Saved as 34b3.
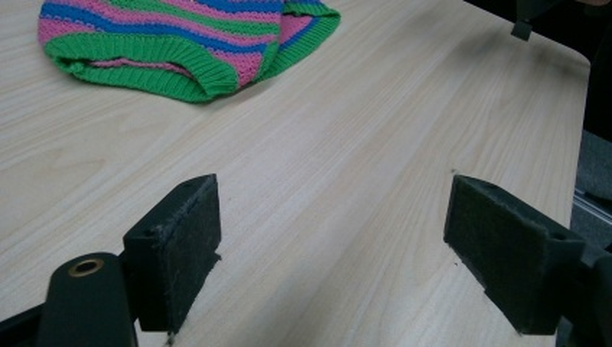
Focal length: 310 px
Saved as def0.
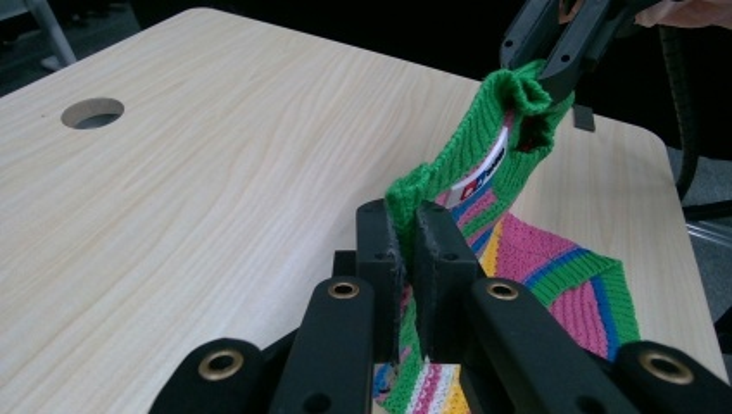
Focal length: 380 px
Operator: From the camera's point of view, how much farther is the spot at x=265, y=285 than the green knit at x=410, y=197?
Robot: About 13.3 cm further away.
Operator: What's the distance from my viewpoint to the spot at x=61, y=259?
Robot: The spot at x=61, y=259 sits about 23.7 cm away.
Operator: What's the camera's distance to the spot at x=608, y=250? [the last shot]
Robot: 28.6 cm from the camera.
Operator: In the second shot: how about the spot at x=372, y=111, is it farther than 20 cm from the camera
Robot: yes
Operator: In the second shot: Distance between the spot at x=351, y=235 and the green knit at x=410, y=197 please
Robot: I'd say 17.0 cm.
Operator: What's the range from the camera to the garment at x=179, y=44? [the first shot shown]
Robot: 21.7 cm.
